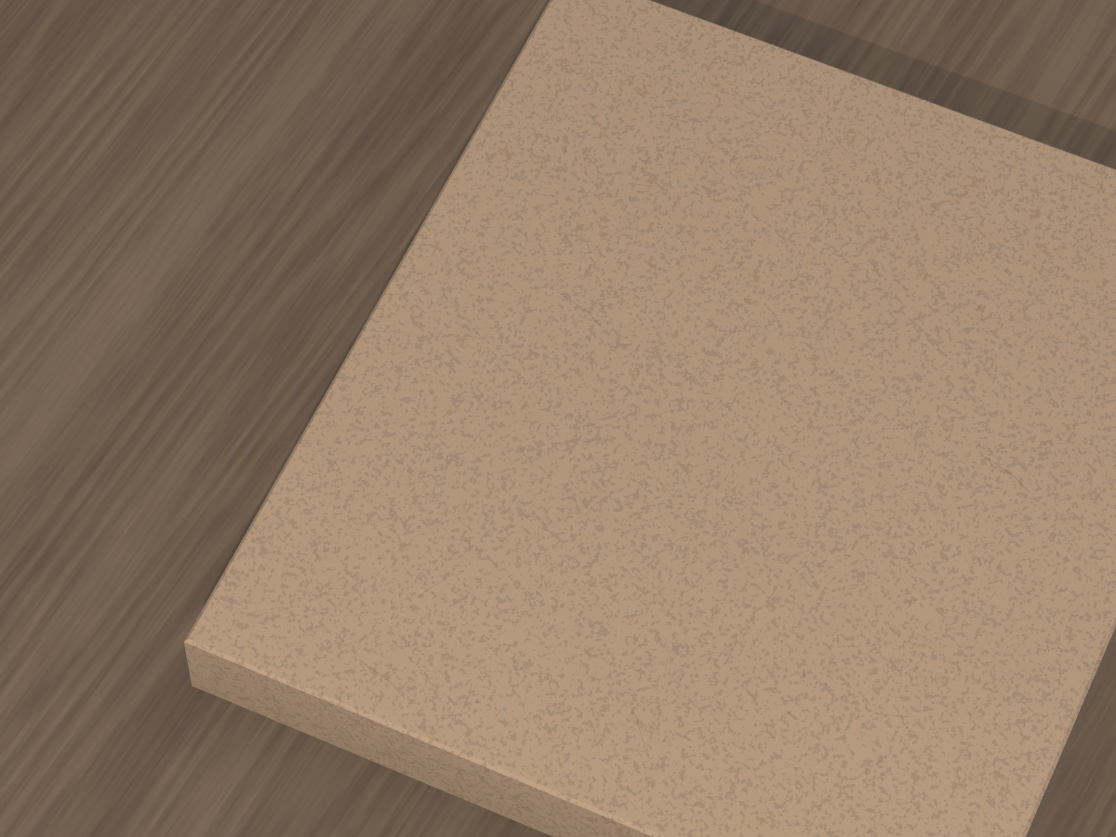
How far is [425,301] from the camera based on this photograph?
2.901 feet

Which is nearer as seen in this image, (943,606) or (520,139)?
(943,606)

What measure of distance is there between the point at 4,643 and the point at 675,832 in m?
0.17

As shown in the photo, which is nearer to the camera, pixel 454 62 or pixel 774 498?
pixel 774 498

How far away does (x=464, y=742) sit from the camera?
82.5cm

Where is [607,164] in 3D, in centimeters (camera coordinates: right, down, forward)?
(1.2, -6.1, 90.5)

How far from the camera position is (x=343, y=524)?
85.3 centimetres

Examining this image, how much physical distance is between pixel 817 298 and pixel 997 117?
0.287ft

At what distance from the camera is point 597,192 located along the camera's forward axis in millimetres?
900

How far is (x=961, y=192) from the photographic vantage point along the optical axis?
2.954ft

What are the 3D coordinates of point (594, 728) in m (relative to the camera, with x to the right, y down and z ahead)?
(0.008, 0.068, 0.827)

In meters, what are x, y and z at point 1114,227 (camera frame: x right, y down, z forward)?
(0.133, -0.046, 0.895)

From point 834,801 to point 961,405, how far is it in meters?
0.11

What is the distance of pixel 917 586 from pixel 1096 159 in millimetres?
145

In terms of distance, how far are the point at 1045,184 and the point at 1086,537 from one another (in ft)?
0.32

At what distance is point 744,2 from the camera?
95.9 centimetres

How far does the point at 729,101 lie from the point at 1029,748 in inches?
7.27

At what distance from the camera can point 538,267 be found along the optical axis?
0.89 meters

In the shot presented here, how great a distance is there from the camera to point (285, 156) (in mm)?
934

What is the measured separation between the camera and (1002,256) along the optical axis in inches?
35.08
